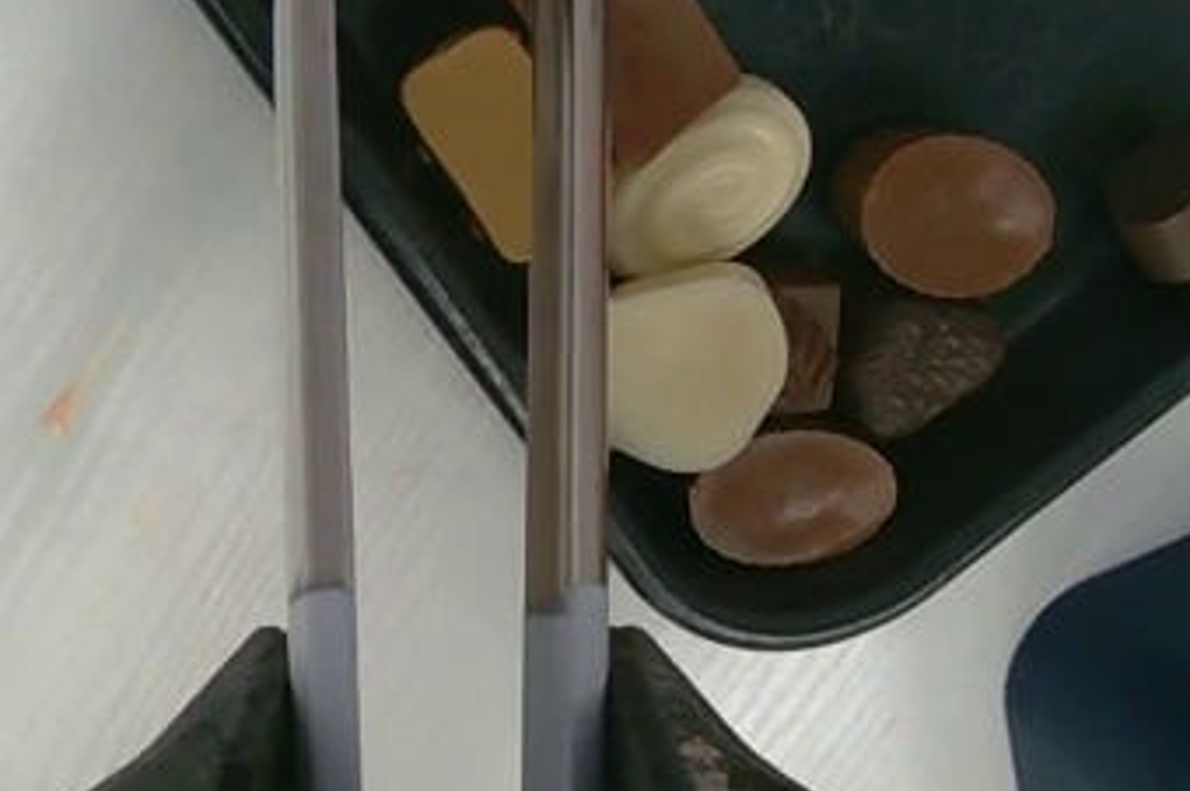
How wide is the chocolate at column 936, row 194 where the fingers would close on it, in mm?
25 millimetres
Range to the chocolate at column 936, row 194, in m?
Maybe 0.229 metres.
